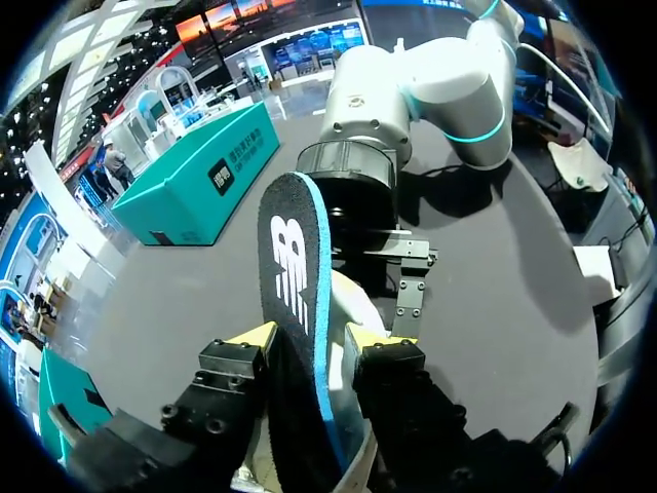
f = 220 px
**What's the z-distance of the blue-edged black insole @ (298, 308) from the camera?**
3.7 inches

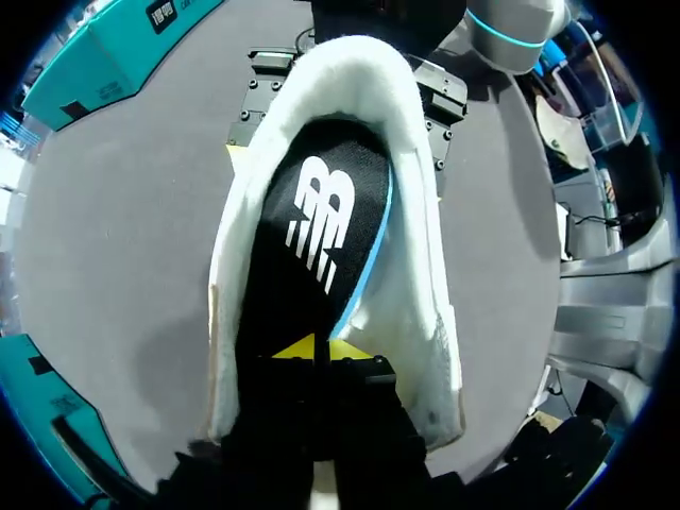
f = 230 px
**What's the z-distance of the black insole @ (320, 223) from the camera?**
3.7 inches

